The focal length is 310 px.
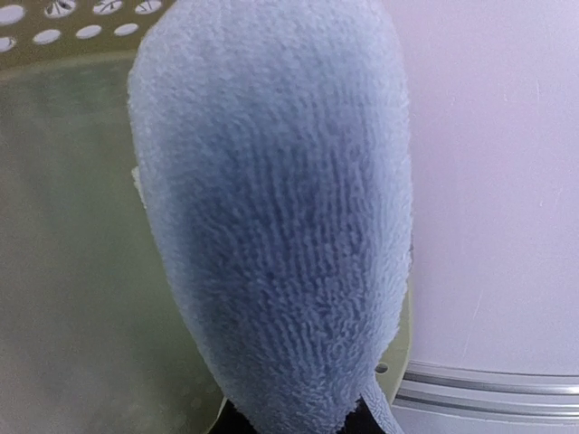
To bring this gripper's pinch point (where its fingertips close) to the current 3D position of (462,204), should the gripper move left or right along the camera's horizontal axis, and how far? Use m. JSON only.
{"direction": "right", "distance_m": 0.097}

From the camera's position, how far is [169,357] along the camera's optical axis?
11.7 cm

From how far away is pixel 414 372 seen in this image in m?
0.23

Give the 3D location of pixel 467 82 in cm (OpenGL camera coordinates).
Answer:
(9.0, 6.8, -13.0)

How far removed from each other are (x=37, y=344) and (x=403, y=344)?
0.579ft

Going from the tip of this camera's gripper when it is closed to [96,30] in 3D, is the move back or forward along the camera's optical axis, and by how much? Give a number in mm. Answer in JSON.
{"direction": "back", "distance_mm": 18}

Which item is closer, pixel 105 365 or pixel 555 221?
pixel 105 365

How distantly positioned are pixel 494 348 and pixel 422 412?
0.08m

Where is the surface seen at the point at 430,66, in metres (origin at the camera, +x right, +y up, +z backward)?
(0.072, 0.077, -0.137)

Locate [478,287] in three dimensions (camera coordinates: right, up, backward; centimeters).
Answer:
(12.2, -4.7, -17.2)

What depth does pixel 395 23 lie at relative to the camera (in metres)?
0.14

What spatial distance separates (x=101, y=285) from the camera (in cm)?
9.6

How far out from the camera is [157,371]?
0.365 feet

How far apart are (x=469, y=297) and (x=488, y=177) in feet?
0.28

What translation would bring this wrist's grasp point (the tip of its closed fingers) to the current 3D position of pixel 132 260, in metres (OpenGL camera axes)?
(-0.062, 0.035, -0.013)

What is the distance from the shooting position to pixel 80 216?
9.0cm

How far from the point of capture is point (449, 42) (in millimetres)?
126

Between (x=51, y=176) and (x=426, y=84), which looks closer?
(x=51, y=176)

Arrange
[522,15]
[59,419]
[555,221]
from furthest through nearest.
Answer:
[555,221] → [522,15] → [59,419]

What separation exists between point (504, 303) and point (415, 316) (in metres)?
0.07

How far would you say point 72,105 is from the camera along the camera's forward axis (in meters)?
0.09

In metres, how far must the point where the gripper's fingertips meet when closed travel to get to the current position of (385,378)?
0.09

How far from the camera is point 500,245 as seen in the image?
0.505ft

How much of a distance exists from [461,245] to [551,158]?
2.97 inches

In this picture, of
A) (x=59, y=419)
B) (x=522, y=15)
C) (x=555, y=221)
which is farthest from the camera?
(x=555, y=221)

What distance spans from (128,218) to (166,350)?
0.190 ft

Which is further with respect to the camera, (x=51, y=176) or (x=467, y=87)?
(x=467, y=87)
